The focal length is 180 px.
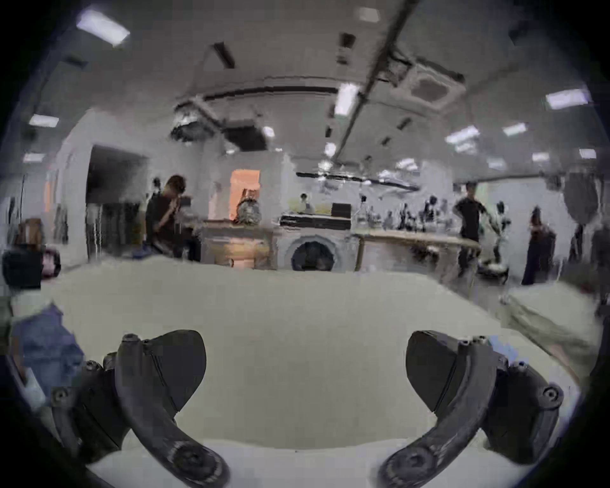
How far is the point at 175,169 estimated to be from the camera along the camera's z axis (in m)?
4.420

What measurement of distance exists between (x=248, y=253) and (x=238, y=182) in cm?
552.6

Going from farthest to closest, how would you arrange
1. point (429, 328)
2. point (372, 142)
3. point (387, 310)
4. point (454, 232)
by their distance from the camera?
point (372, 142)
point (454, 232)
point (387, 310)
point (429, 328)

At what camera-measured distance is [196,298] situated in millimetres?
572

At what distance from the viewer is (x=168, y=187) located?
4.872ft

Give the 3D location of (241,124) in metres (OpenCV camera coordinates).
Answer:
(-1.883, -3.539, 4.372)

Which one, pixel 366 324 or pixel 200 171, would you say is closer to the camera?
pixel 366 324

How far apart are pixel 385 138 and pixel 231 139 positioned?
23.759ft

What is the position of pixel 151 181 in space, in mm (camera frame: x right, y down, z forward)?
(-4175, -1708, 3541)

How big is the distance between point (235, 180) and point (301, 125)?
4055mm

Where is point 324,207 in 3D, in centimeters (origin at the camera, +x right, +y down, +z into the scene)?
(93.3, -169.7, 833.3)

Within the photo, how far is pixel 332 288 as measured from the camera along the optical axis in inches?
30.04

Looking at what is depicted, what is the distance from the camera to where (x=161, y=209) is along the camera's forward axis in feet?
4.806

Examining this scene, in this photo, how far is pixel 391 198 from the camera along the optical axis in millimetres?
7937

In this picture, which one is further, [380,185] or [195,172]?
[380,185]

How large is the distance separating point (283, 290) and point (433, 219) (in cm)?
416.4

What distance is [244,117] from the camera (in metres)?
6.021

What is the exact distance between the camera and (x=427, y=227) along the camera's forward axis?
11.835 feet

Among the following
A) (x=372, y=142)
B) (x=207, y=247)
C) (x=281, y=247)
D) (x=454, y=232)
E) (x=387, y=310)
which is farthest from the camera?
(x=372, y=142)

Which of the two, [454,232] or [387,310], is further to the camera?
[454,232]

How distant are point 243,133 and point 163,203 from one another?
4.334 meters

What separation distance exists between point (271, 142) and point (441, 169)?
7801mm

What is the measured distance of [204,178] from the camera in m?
5.376
